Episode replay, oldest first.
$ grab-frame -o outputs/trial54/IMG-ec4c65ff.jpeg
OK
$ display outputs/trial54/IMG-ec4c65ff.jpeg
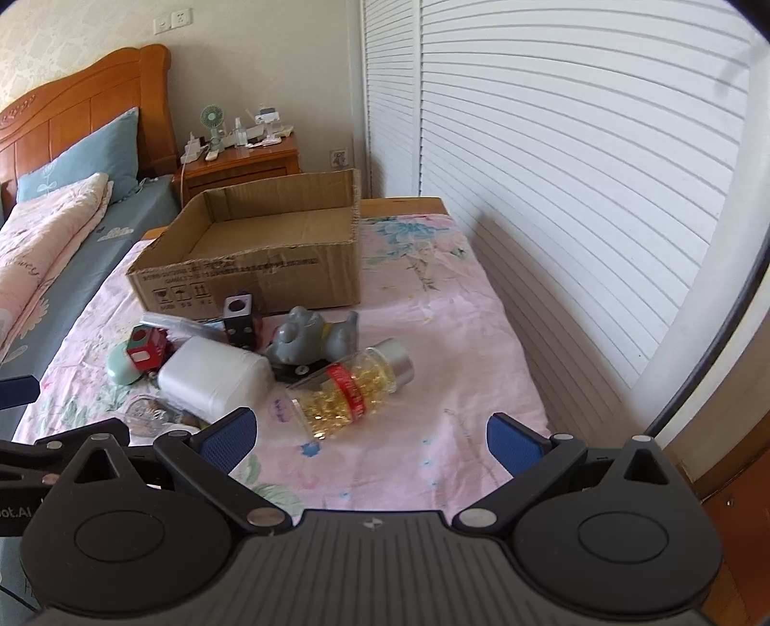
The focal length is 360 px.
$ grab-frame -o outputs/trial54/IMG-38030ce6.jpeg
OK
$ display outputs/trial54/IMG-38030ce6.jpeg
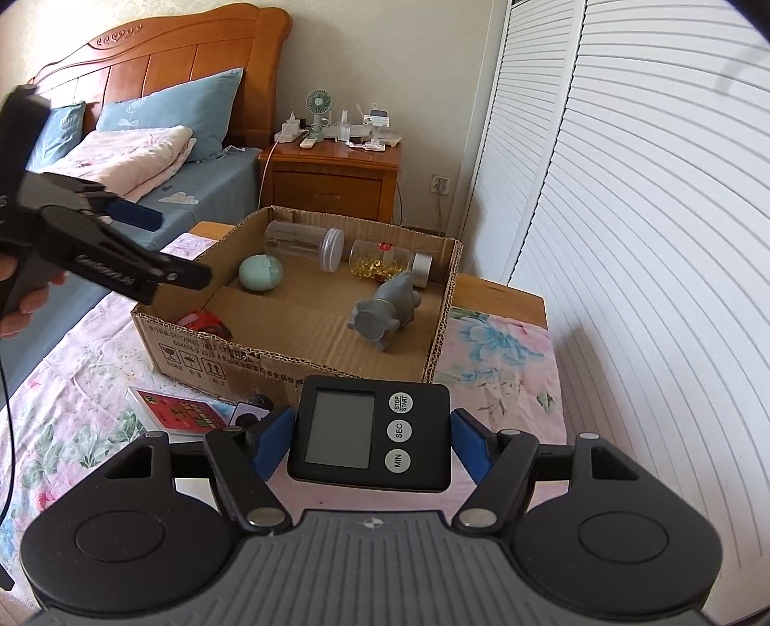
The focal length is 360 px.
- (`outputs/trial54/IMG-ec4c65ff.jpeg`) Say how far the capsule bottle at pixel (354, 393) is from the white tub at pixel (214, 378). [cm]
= 10.8
